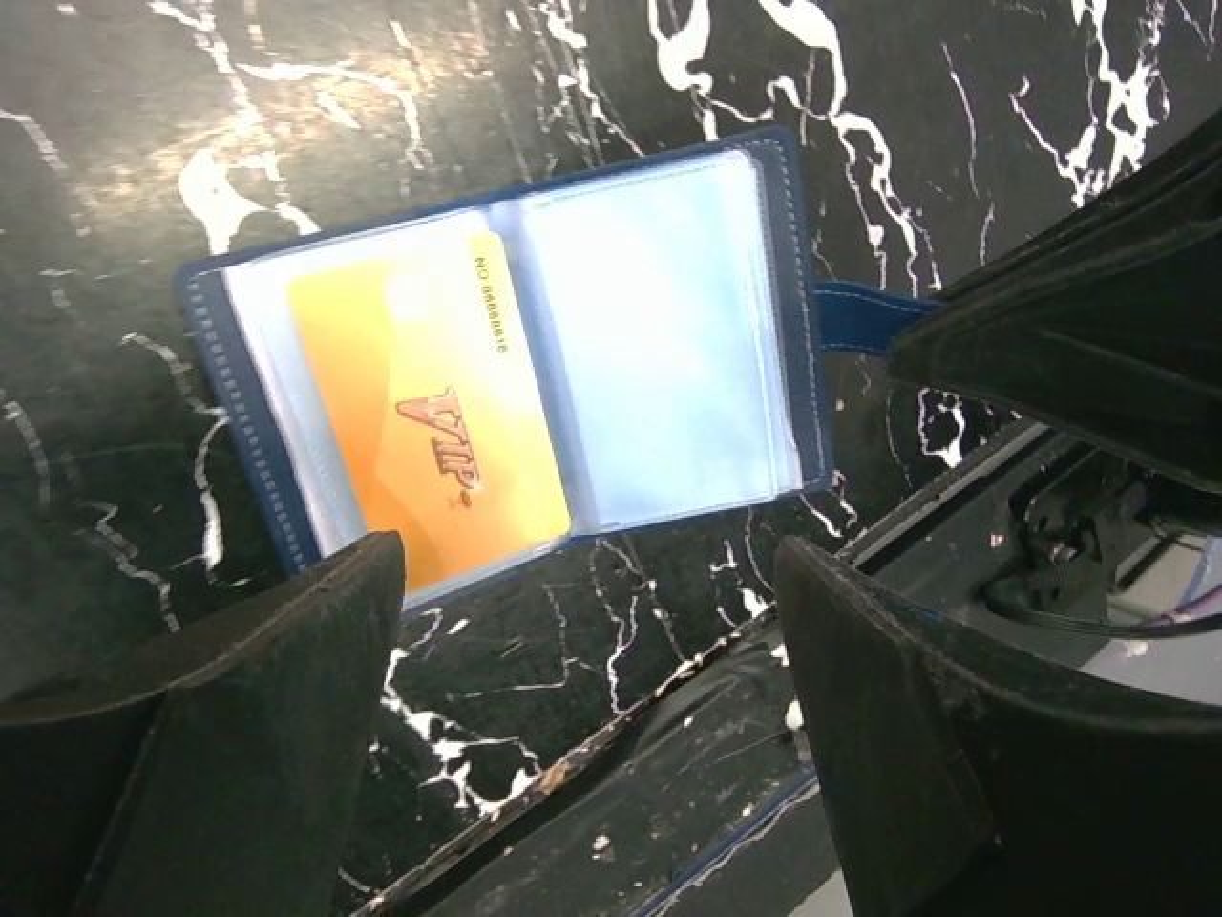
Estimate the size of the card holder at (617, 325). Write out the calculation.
Actual span ≈ 15.3 cm
Edge pixels: (239, 449), (814, 316)
Apparent span = sqrt((814 - 239)^2 + (449 - 316)^2) = 590 px
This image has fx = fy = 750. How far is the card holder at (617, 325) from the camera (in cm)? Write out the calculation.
Depth = focal length * actual span / apparent span = 750 * 15.3 / 590 = 19.4 cm
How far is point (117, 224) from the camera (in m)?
0.165
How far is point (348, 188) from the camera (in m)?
0.184
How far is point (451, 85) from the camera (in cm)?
18.9
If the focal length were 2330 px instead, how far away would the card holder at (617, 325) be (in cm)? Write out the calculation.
Depth = focal length * actual span / apparent span = 2330 * 15.3 / 590 = 60.4 cm
